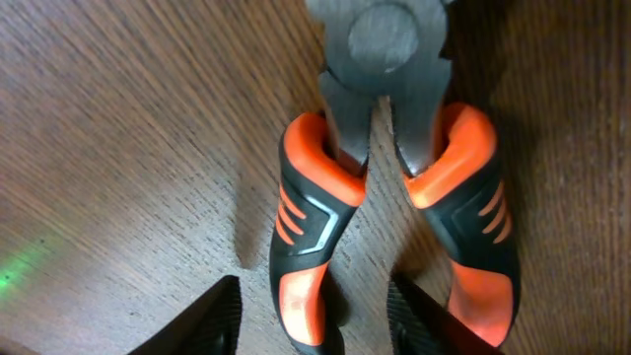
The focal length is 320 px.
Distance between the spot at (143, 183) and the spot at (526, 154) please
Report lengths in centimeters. 9.3cm
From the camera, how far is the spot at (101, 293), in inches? 4.8in
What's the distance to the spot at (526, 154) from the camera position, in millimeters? 68mm
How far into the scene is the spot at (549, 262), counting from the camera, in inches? 3.5in
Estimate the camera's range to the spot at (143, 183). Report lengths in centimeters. 8.5cm
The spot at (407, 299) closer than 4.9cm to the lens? No
